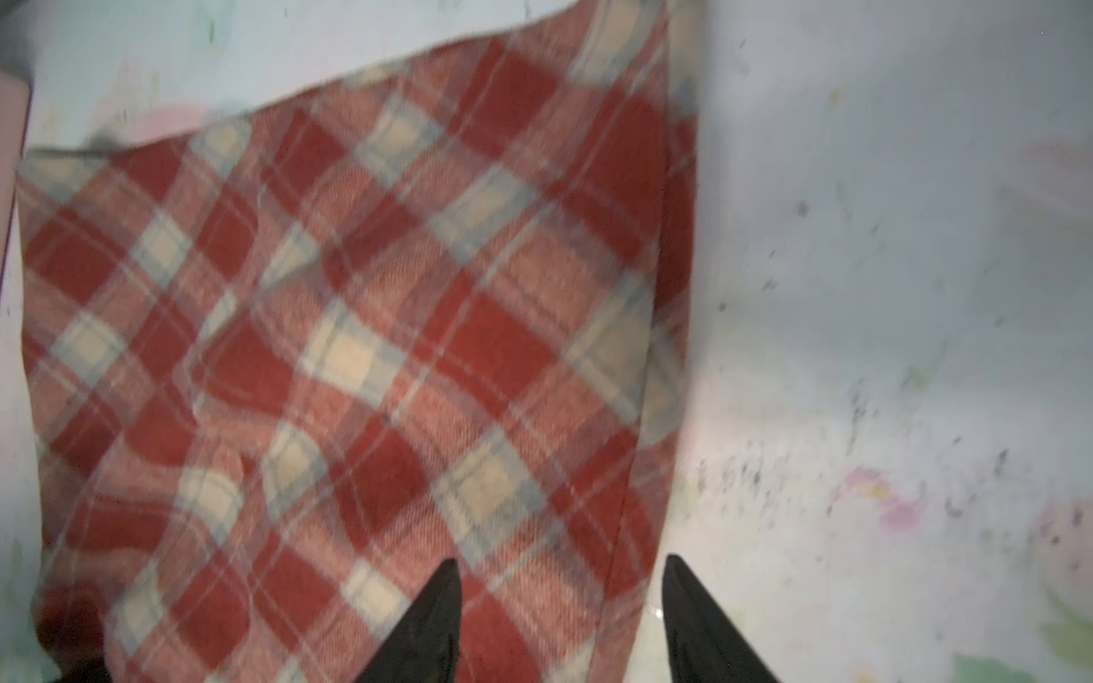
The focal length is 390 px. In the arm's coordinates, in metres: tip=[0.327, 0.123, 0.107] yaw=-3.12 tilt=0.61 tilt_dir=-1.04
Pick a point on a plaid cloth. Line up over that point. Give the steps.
Plaid cloth: pixel (354, 335)
Going straight down, the gripper lands at: (611, 484)
Error right in the image ≈ -0.139 m
Error up in the image ≈ 0.068 m
Image right, in the arm's axes = (cos(yaw), sin(yaw)) = (cos(-3.12), sin(-3.12)) = (-1.000, -0.022)
Image up, in the arm's axes = (-sin(yaw), cos(yaw)) = (0.022, -1.000)
Move = error right × image right + error up × image up = -0.139 × (-1.000, -0.022) + 0.068 × (0.022, -1.000) = (0.140, -0.065) m
Goal = tip + move = (0.327, 0.123) + (0.140, -0.065) = (0.467, 0.058) m
Length of the move = √(0.140² + (-0.065)²) = 0.154 m
Already lined up (within 0.02 m)? 0.154 ≥ 0.02, so no
